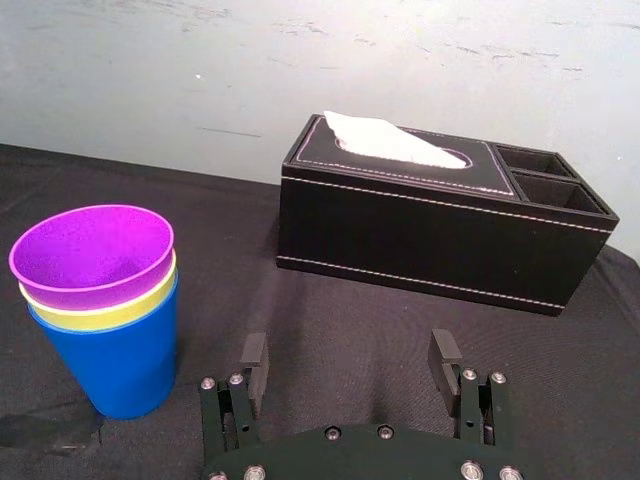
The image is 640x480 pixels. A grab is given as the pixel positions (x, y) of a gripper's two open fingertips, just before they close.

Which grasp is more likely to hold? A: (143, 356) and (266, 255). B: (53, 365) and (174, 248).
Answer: B

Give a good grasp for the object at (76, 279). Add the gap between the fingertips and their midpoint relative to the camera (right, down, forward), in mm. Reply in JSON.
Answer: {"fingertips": [[0, 322], [199, 269]], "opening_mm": 85, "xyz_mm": [-101, 22, 186]}

